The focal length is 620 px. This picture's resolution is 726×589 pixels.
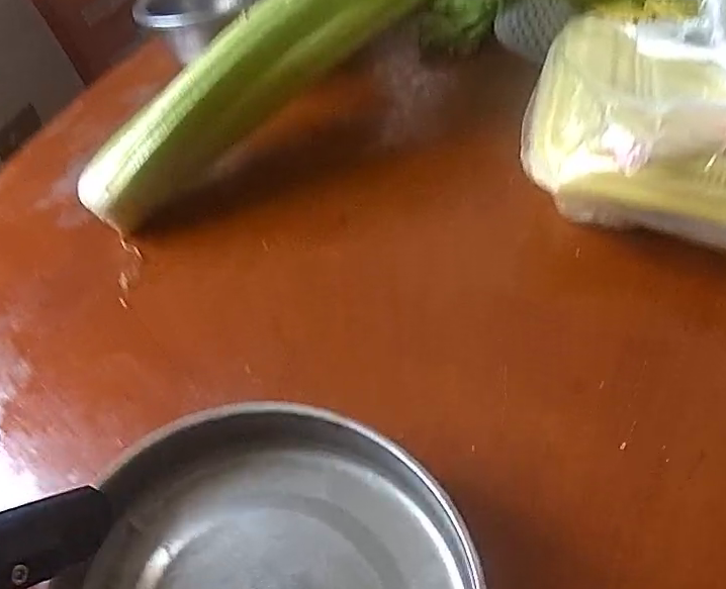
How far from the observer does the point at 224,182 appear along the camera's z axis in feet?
1.061

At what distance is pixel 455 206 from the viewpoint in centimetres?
28.5

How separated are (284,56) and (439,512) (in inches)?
8.90

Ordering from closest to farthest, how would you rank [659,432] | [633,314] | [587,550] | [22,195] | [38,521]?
[38,521] < [587,550] < [659,432] < [633,314] < [22,195]

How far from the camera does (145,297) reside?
27.5 cm

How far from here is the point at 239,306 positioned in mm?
260

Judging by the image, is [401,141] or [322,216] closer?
[322,216]

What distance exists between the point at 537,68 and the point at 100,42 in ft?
2.629

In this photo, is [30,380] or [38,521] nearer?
[38,521]

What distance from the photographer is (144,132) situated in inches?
10.93

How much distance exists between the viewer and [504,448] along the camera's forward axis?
199 mm

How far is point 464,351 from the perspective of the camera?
229mm

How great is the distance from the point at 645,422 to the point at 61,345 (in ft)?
0.819

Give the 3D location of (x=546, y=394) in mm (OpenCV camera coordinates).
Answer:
(65, 35, 212)

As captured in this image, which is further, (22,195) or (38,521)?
(22,195)

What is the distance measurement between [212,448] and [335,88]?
0.834 feet

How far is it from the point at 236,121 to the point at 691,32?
0.733 feet

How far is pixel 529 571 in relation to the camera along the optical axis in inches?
6.68

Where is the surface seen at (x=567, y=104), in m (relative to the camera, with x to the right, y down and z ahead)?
(0.086, -0.088, 0.257)

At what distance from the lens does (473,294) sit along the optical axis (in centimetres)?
24.7

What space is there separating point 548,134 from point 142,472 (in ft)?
0.681

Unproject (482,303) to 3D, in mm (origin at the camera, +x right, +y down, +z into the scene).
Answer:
(47, 3, 243)

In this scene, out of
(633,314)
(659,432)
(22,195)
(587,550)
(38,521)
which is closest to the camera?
(38,521)
